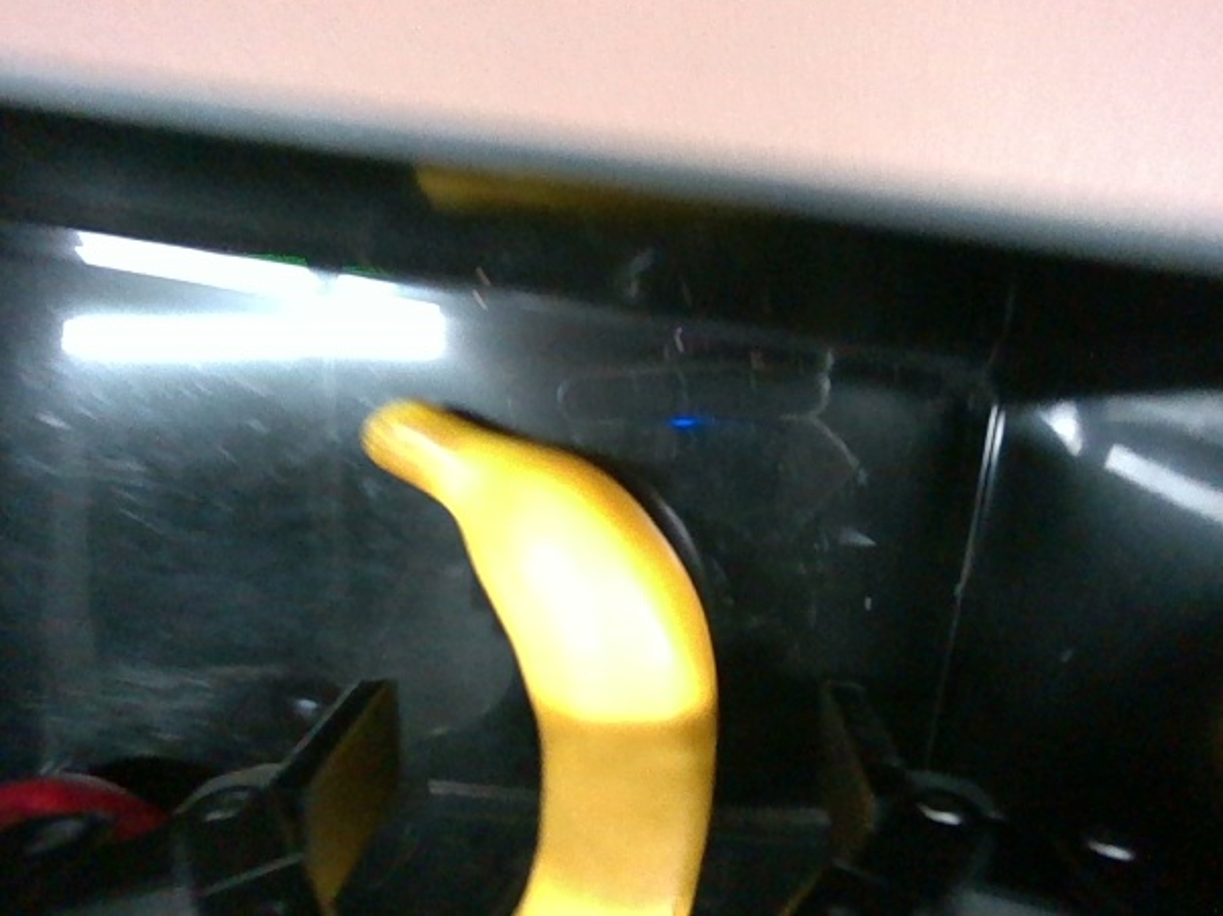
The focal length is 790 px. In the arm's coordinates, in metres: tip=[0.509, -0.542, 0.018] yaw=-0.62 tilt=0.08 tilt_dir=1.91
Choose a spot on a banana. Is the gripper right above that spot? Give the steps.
Banana: at (591, 589)
Going straight down, the gripper lands at: (608, 734)
Error right in the picture ≈ -0.002 m
Error up in the picture ≈ 0.033 m
Picture right, in the arm's axes = (cos(yaw), sin(yaw)) = (cos(-0.62), sin(-0.62)) = (0.814, -0.581)
Picture up, in the arm's axes = (-sin(yaw), cos(yaw)) = (0.581, 0.814)
Move = error right · picture right + error up · picture up = -0.002 · (0.814, -0.581) + 0.033 · (0.581, 0.814) = (0.018, 0.028) m
Target = tip + move = (0.509, -0.542) + (0.018, 0.028) = (0.527, -0.514) m
Length of the move = √(0.018² + 0.028²) = 0.033 m
Lined up (within 0.02 m)? 0.033 ≥ 0.02, so no
